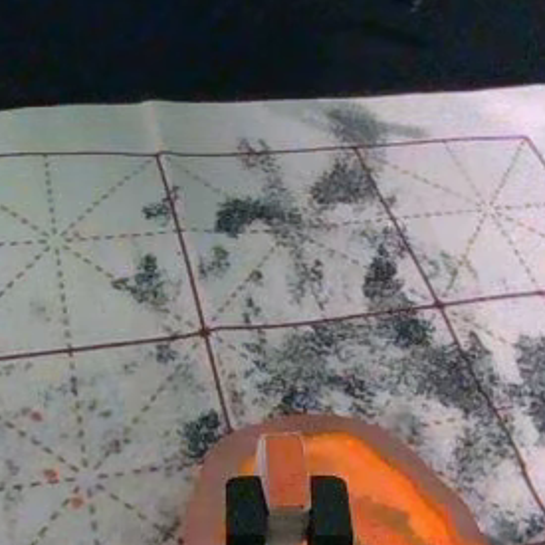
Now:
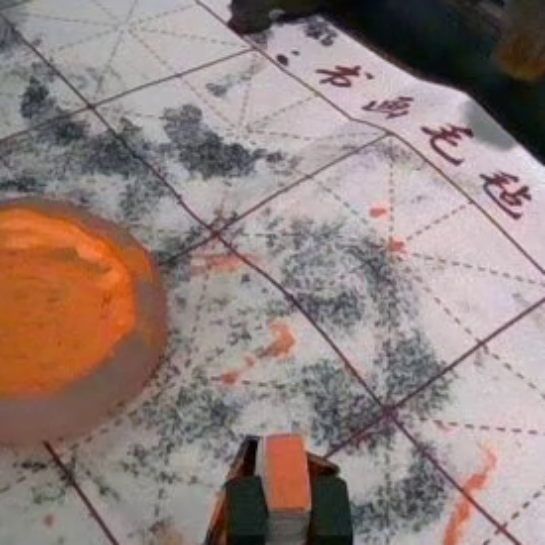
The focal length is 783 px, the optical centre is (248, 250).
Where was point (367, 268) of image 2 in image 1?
out of view
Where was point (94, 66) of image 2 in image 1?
[449, 251]
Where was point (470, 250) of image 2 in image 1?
out of view
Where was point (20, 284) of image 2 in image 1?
hidden
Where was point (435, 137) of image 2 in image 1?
out of view
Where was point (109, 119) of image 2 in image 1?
[457, 329]
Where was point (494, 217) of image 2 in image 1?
out of view
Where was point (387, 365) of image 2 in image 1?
out of view
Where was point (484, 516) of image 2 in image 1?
out of view
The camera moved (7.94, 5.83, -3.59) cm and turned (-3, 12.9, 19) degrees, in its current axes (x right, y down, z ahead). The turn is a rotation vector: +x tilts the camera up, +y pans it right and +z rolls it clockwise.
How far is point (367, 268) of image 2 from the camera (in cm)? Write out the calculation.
Match in image 1: out of view, so can't triangulate
Depth by eye: about 30.0 cm
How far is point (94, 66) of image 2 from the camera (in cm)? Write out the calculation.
Match in image 1: (449, 251)
Lens distortion: small
Corrected for the turn = (449, 251) rotated by (3, -12.9, -19) degrees = (255, 176)
Shift in x = 255 - 94 = 161 px
Pixels from centre = 255 - 248 = 7 px
Depth = (focal length * move right - pixels from centre * move ahead) / shift = (783 * 7.94 - 7 * (-3.59)) / 161 = (6217.02 - (-25.13)) / 161 = 6242.15 / 161 = 38.8 cm
